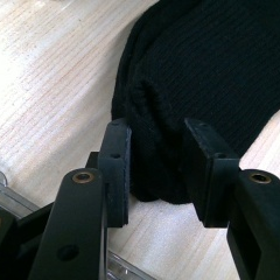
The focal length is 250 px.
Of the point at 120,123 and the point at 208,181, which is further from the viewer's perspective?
the point at 120,123

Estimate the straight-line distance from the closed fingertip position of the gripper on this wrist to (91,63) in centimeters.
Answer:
5.2

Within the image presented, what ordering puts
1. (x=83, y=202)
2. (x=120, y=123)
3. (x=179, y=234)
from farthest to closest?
(x=179, y=234) > (x=120, y=123) > (x=83, y=202)

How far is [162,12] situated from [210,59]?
0.031 metres

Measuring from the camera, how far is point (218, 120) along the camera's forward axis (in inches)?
4.55

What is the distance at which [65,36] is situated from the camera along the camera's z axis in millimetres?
120

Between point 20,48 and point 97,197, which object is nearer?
point 97,197

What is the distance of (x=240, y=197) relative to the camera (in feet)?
0.221

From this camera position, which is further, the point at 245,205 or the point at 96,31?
the point at 96,31

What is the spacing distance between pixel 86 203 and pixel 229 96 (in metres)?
0.087

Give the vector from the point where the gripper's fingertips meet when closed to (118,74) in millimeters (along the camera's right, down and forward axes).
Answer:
(-20, -33, 8)

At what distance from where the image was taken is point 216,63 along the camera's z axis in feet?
0.386

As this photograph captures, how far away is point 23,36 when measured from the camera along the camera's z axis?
4.51 inches

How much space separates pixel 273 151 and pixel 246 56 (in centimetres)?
5.8

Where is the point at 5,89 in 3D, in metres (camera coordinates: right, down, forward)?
(-0.058, -0.022, 0.108)

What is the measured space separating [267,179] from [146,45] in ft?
0.237

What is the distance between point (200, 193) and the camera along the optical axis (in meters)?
0.080

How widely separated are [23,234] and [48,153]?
48 millimetres

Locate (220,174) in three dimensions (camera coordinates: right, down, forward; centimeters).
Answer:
(2.4, 1.0, 7.3)

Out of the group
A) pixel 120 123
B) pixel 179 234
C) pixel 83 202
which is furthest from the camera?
pixel 179 234

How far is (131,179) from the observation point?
100mm

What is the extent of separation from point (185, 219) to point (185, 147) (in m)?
0.045

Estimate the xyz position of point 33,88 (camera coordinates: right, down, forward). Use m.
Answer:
(-0.047, -0.023, 0.112)

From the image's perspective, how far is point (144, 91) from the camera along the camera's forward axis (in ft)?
0.320

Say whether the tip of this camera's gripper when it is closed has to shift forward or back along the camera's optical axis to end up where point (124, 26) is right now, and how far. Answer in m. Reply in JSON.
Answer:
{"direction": "forward", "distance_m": 0.019}

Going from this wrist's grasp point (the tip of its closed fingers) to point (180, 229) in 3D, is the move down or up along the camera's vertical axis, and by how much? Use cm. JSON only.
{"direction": "down", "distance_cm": 4.1}

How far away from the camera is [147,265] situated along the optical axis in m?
0.113
